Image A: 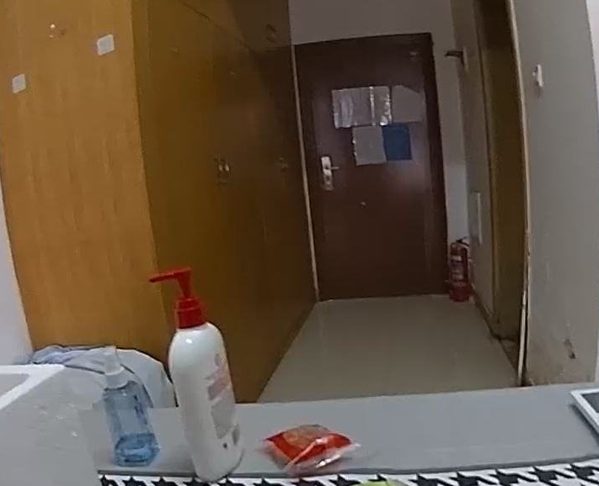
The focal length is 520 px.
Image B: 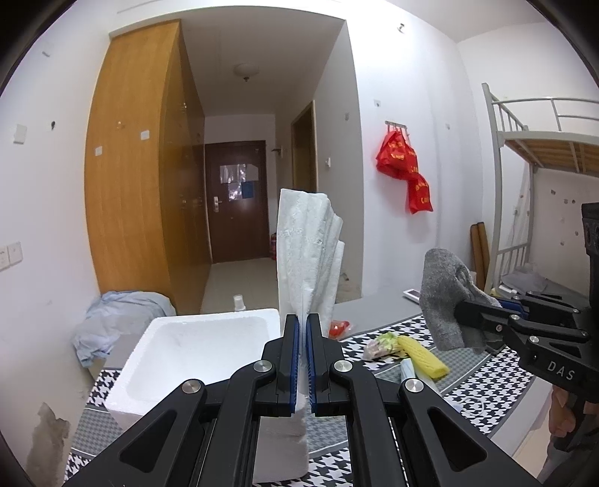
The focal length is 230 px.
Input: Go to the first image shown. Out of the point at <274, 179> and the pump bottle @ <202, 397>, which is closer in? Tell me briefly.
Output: The closer one is the pump bottle @ <202, 397>.
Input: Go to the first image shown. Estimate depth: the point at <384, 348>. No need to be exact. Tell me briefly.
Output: It's 2.9 m away.
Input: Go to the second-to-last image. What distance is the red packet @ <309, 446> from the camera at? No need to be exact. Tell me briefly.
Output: Looks like 0.4 m.
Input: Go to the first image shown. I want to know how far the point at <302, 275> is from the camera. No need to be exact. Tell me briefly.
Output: 3.7 m from the camera.
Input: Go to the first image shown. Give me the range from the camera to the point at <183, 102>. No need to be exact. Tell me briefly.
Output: It's about 1.8 m away.
